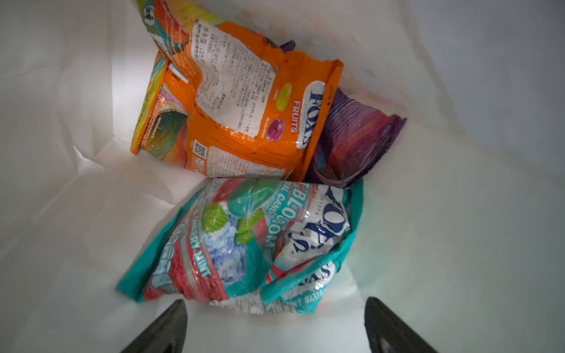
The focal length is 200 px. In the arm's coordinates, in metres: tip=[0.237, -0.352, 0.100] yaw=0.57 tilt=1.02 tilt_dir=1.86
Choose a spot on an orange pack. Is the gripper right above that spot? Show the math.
Orange pack: at (238, 102)
Spot straight below the gripper: (234, 301)
Offset right in the picture: about -0.028 m, after correcting for the viewing angle (in raw pixels, the point is right of the landing spot)
Offset up in the picture: about 0.128 m
Picture right, in the arm's axes = (cos(yaw), sin(yaw)) = (cos(0.57), sin(0.57)) = (0.842, 0.540)
Picture up, in the arm's axes = (-sin(yaw), cos(yaw)) = (-0.540, 0.842)
Move = offset right * picture right + offset up * picture up = -0.028 * (0.842, 0.540) + 0.128 * (-0.540, 0.842) = (-0.093, 0.093) m
New position = tip + move = (0.237, -0.352) + (-0.093, 0.093) = (0.144, -0.259) m
Distance to move = sqrt((-0.093)^2 + 0.093^2) = 0.132 m
Lined up (within 0.02 m)? 0.132 >= 0.02, so no
